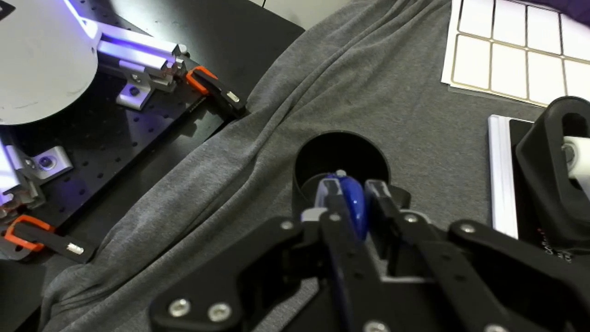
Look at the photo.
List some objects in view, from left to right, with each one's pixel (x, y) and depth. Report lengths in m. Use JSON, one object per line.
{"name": "metal bracket", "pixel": [22, 175], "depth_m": 0.344}
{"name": "orange black clamp", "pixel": [31, 233], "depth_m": 0.334}
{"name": "black perforated board", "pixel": [102, 138], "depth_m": 0.406}
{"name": "metal bracket", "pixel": [148, 63], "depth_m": 0.405}
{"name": "orange black clamp", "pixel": [200, 78], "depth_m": 0.436}
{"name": "gray cloth", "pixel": [372, 69], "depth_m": 0.462}

